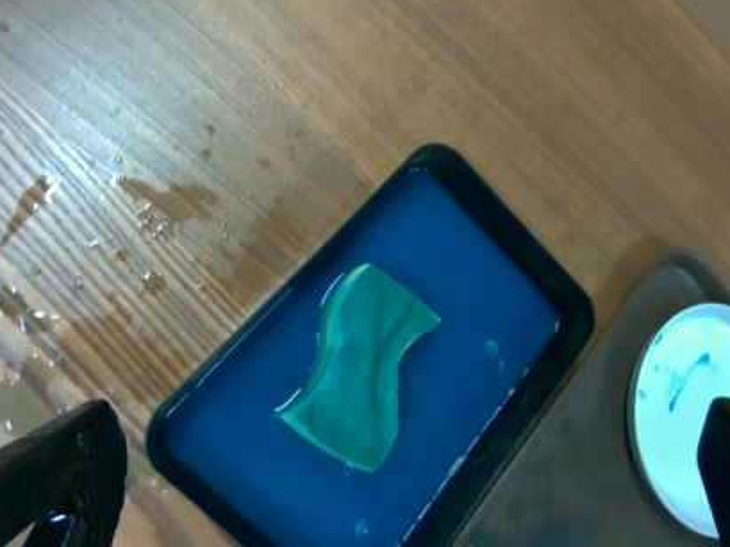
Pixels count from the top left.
Q: How far do I shift left or right to line up with the green cloth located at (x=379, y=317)? A rough figure will do.
A: Left 1 inch.
Q: How far is the blue tray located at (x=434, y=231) from where the fingertips are? A rough figure will do.
A: 13 inches.
Q: how far ahead along the gripper direction is the green cloth
A rough figure will do.
A: 10 inches.
